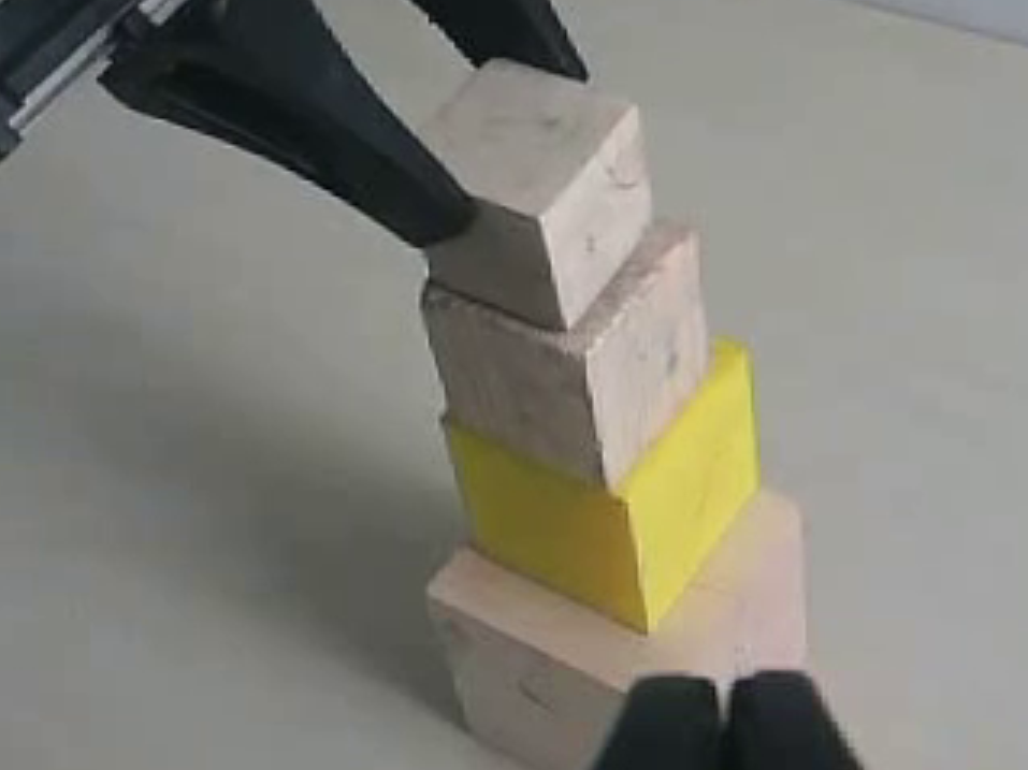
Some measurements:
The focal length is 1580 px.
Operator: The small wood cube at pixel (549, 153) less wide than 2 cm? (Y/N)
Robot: N
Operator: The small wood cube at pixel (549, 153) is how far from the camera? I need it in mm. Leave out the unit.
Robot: 349
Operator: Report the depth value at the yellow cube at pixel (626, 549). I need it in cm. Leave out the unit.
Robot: 41.2
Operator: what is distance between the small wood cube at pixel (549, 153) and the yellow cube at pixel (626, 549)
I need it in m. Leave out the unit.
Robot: 0.115
